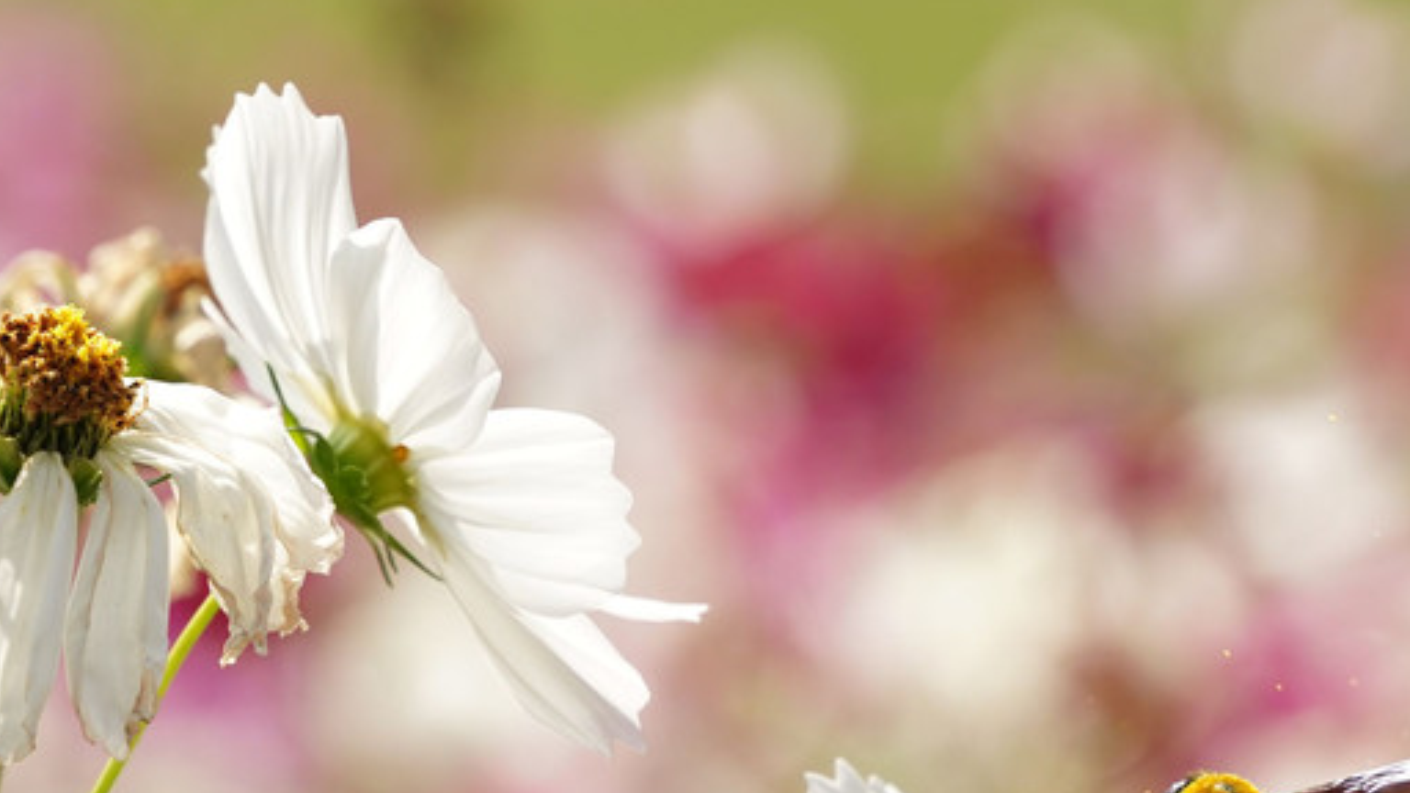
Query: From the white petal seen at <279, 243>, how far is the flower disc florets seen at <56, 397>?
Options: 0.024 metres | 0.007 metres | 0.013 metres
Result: 0.024 metres
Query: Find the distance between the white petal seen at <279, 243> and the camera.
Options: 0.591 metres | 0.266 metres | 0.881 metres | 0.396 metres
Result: 0.396 metres
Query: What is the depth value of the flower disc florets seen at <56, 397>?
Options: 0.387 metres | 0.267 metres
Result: 0.387 metres
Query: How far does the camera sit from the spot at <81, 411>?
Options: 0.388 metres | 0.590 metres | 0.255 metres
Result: 0.388 metres
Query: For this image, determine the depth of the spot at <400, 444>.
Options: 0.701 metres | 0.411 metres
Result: 0.411 metres
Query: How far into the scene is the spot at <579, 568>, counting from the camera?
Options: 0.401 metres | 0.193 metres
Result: 0.401 metres
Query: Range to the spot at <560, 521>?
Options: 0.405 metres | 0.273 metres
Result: 0.405 metres
